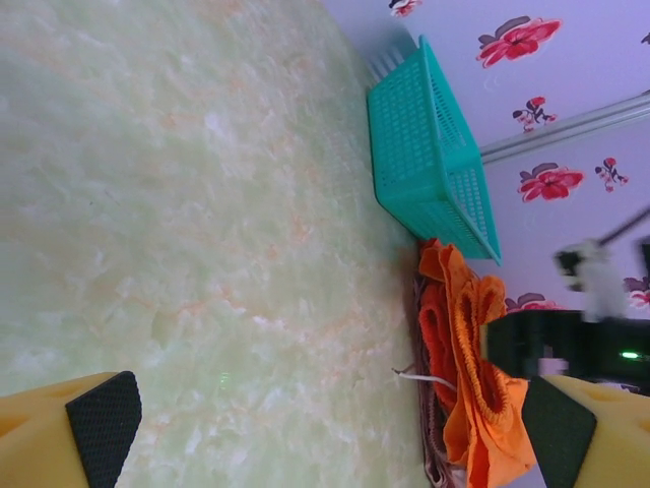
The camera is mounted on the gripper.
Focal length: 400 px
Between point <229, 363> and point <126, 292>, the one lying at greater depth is point <229, 363>.
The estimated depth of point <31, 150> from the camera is 183 millimetres.
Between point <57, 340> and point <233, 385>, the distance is 111 millimetres.
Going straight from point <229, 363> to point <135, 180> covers 126 millimetres.
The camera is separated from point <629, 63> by 667 millimetres.
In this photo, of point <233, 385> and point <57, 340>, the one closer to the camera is point <57, 340>.
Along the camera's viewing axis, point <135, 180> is 228 millimetres out.
